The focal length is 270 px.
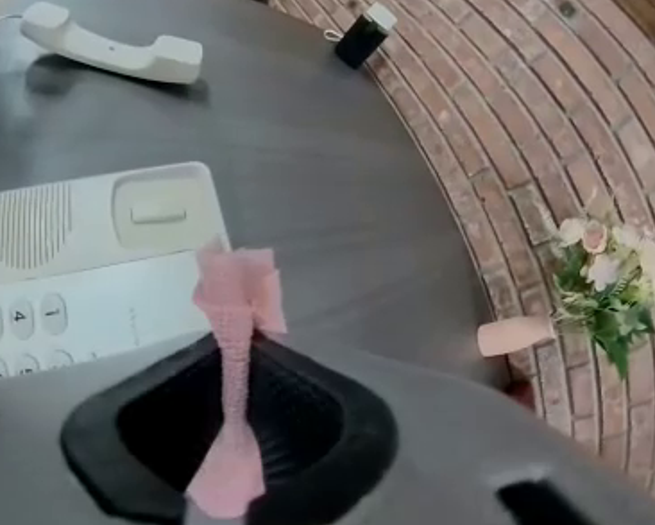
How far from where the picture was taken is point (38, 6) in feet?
0.252

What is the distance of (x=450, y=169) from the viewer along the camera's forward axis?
59.4cm

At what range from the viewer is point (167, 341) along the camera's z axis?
11.7 cm

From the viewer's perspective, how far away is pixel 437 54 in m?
0.529

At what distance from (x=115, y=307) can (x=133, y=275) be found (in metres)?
0.019

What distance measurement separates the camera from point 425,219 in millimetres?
498

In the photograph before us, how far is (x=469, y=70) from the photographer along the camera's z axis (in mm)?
499

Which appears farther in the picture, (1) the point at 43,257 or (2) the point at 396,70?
(2) the point at 396,70

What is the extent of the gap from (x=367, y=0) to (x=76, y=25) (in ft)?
2.596

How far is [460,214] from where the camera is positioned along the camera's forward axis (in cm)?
60.2

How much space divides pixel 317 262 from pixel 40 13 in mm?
388

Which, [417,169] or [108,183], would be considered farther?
[417,169]

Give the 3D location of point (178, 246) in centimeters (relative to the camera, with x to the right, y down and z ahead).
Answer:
(-7.9, -0.6, 12.9)

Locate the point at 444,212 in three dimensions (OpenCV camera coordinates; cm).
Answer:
(24.9, -9.6, 57.6)

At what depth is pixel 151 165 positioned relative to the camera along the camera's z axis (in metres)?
0.186

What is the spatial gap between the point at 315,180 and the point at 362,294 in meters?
0.147

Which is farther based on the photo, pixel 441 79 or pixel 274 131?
pixel 441 79
